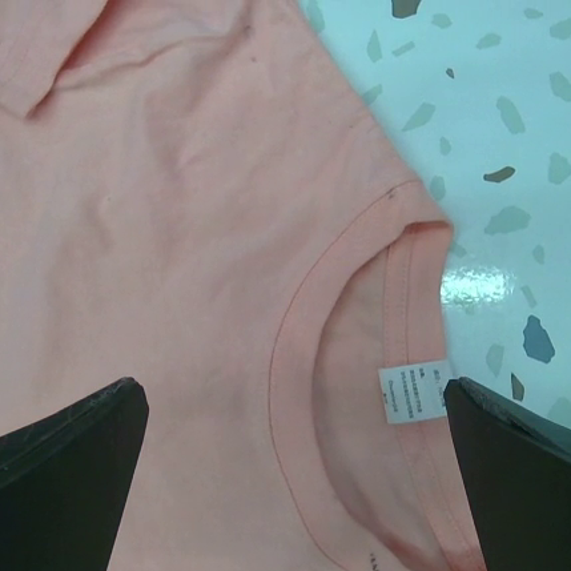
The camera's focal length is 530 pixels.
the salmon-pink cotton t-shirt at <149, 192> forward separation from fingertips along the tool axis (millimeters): 135
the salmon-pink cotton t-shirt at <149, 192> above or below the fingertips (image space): above
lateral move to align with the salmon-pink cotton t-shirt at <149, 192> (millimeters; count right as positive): -72
